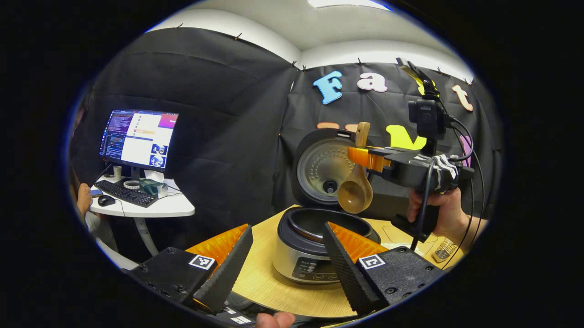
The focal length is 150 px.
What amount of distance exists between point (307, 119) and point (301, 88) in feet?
1.27

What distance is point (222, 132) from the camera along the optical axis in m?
0.80

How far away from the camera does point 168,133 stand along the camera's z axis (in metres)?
0.43

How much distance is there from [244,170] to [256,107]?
1.634 ft

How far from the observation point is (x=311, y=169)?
360 mm

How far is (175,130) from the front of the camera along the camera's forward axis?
57.4 cm

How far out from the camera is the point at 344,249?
87mm

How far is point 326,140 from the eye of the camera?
0.32m

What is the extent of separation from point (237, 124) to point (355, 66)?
3.539 feet

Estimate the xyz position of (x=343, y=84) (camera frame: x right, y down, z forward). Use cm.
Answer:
(40.5, -70.3, 89.6)

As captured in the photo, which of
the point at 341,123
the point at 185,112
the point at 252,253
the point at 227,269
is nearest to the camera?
the point at 227,269

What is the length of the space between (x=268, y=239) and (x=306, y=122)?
0.88 meters

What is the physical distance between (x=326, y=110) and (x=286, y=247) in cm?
101.2

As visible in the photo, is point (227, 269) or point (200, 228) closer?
point (227, 269)

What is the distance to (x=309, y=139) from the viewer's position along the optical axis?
12.59 inches

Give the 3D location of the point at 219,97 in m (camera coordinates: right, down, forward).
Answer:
(-0.435, -0.472, 0.710)

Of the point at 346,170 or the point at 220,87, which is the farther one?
the point at 220,87

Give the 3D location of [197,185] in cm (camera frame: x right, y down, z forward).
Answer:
(-54.8, 13.3, 71.5)

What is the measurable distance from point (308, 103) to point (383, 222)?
1075mm

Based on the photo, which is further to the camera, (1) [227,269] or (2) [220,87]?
(2) [220,87]

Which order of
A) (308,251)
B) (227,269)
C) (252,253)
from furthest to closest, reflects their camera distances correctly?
1. (252,253)
2. (308,251)
3. (227,269)

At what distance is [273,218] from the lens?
22.92 inches

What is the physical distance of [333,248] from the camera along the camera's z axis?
0.10 meters
